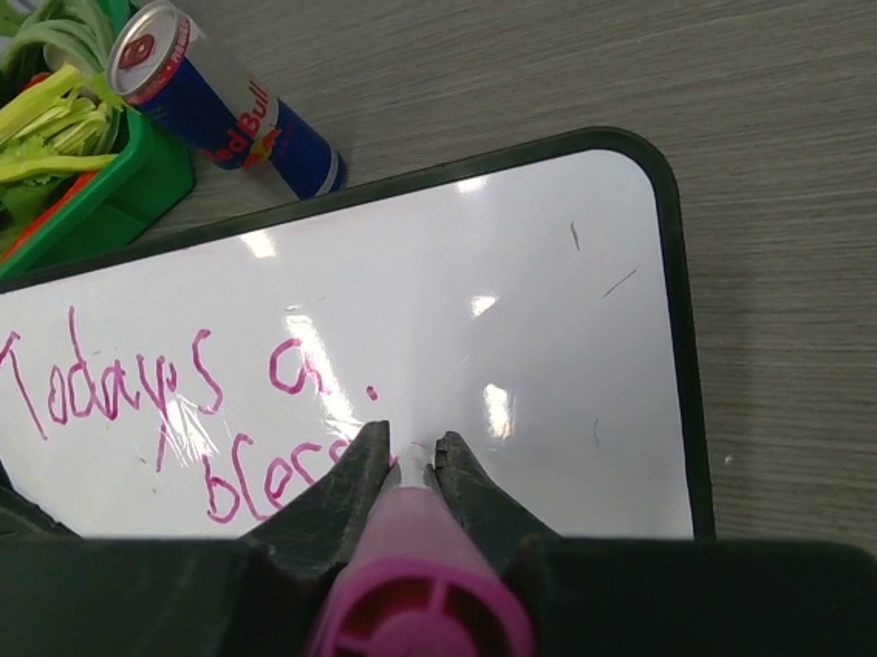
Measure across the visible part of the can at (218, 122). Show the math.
Physical size ≈ 4.7 cm
Edge pixels: (197, 148), (254, 80)
Apparent size = √((254 − 197)² + (148 − 80)²) = 89 px
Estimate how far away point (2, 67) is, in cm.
45.7
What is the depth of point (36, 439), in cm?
26.2
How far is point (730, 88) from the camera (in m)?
0.276
